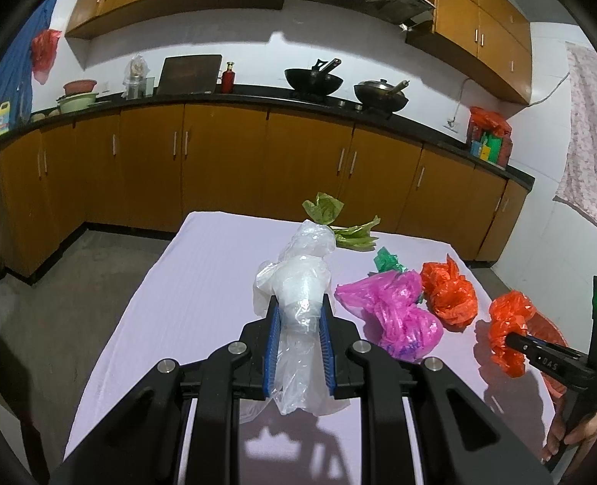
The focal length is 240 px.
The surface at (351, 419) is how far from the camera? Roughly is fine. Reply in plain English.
From the lens, the surface at (351, 419) is about 6 in away.

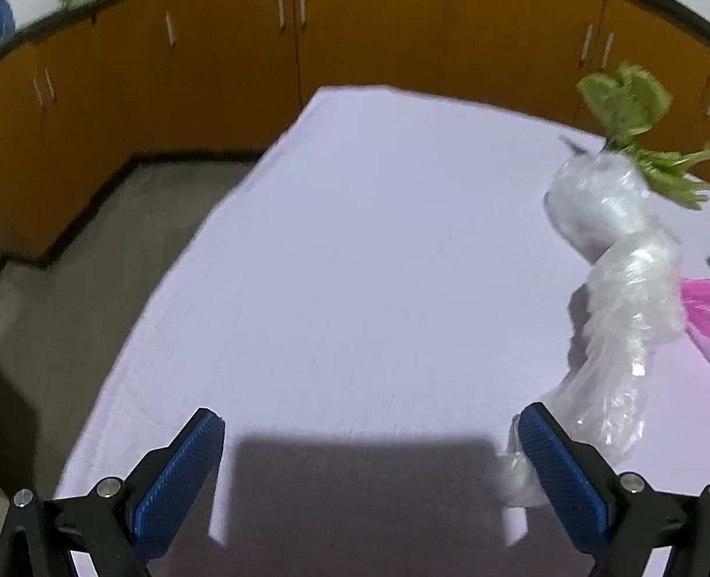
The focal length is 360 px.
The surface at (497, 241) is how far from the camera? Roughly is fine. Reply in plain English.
From the lens, the surface at (497, 241) is about 6 in away.

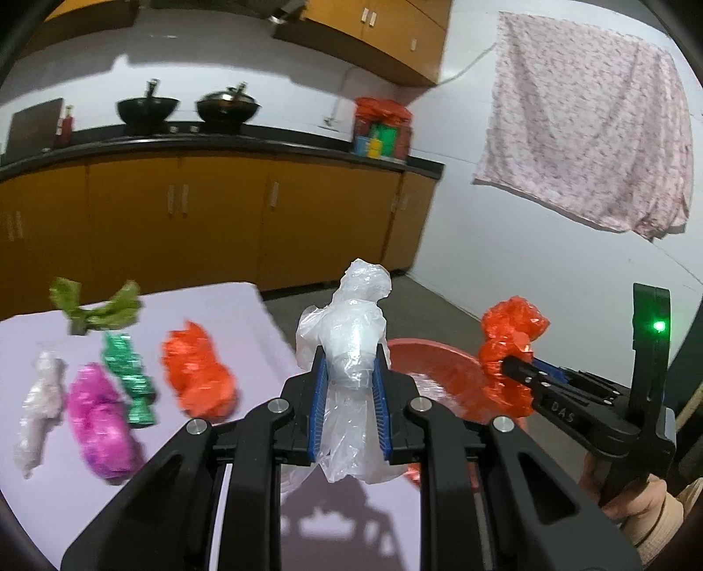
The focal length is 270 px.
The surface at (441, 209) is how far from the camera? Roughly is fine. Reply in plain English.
From the lens, the surface at (441, 209) is about 66 in away.

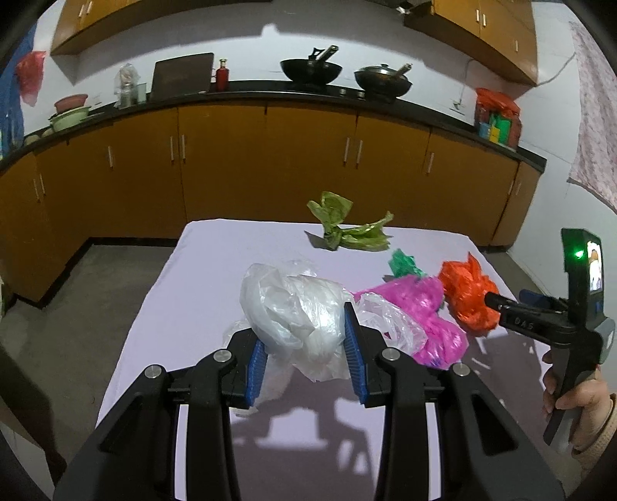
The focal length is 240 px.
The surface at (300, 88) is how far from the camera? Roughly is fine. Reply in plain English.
From the lens, the surface at (300, 88) is about 39 in away.

